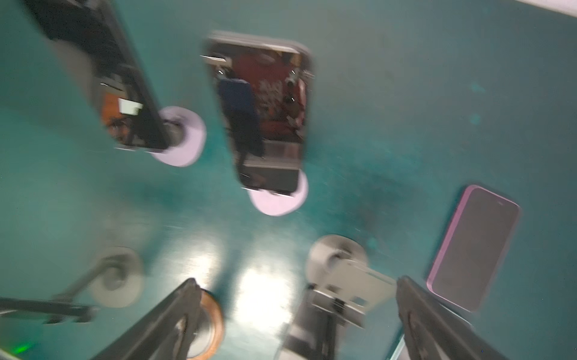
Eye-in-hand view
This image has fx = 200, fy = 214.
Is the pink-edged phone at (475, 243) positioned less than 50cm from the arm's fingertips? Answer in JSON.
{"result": true}
